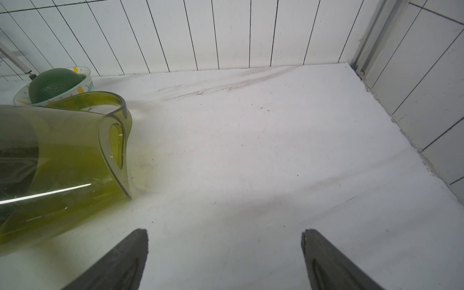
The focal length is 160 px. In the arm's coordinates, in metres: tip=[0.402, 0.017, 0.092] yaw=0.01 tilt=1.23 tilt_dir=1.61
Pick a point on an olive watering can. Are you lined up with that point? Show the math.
Olive watering can: at (62, 163)
Spot straight below the gripper: (233, 264)
Gap right in the image ≈ -0.142 m
Gap up in the image ≈ 0.055 m
Image right, in the arm's axes = (cos(yaw), sin(yaw)) = (cos(0.01), sin(0.01)) = (1.000, 0.010)
Image up, in the arm's axes = (-sin(yaw), cos(yaw)) = (-0.010, 1.000)
Move = gap right × image right + gap up × image up = -0.142 × (1.000, 0.010) + 0.055 × (-0.010, 1.000) = (-0.143, 0.054) m
Target = tip + move = (0.402, 0.017) + (-0.143, 0.054) = (0.259, 0.071) m
Length of the move = √((-0.143)² + 0.054²) = 0.153 m
Lined up (within 0.02 m)? 0.153 ≥ 0.02, so no
